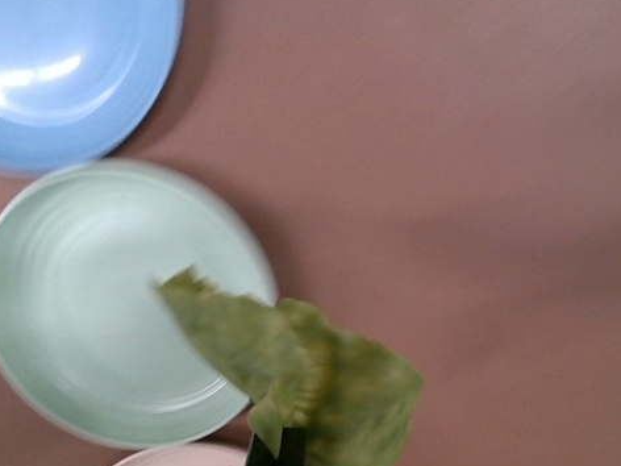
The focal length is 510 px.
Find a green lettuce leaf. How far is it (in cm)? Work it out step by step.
Location: (317, 377)
Edge pixels: (172, 312), (404, 443)
Size in pixels = sqrt((404 - 172)^2 + (443 - 312)^2) = 266 px
Actual size ≈ 8.5 cm
Distance from the camera = focal length * actual size / size in pixels = 510 * 8.5 / 266 = 16.3 cm
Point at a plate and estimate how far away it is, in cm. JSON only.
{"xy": [30, 57], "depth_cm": 30.5}
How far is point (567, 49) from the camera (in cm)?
29.1
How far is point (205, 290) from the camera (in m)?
0.16
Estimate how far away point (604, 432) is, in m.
0.36
